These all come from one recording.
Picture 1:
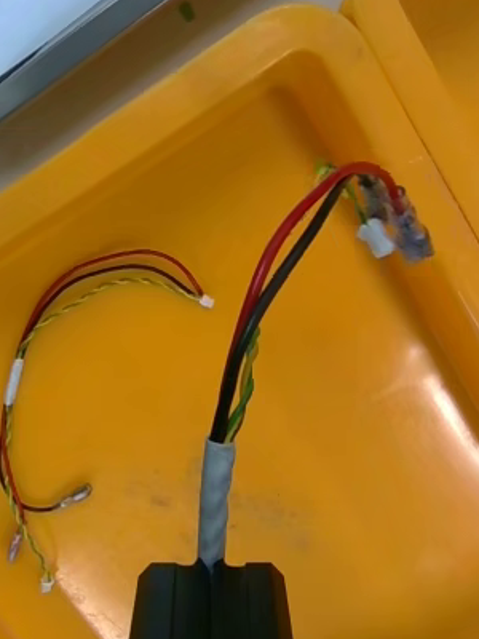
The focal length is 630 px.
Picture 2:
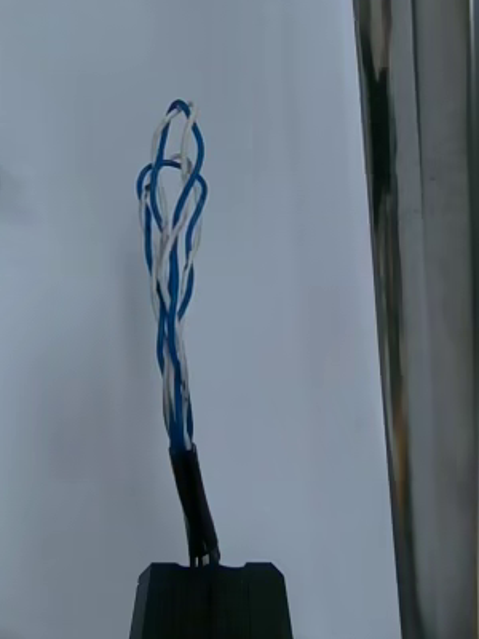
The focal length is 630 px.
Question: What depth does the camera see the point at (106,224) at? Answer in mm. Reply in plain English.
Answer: 164 mm, roughly.

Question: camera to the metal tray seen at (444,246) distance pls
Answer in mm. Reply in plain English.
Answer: The camera is 154 mm from the metal tray seen at (444,246).

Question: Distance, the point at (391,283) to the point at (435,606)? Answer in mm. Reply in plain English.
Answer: About 95 mm.

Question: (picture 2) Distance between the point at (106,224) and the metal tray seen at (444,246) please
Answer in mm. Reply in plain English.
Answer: It's about 86 mm.

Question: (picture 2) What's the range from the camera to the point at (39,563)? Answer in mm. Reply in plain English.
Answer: Estimated at 186 mm.

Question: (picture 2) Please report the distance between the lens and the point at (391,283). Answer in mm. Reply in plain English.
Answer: About 174 mm from the camera.

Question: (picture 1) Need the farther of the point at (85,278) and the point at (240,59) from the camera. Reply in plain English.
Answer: The point at (85,278).

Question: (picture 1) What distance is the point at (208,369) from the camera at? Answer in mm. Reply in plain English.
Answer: Roughly 297 mm.

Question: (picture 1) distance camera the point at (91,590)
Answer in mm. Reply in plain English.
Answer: 328 mm from the camera.

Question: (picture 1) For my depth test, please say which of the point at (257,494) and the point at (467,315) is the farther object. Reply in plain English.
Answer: It's the point at (257,494).

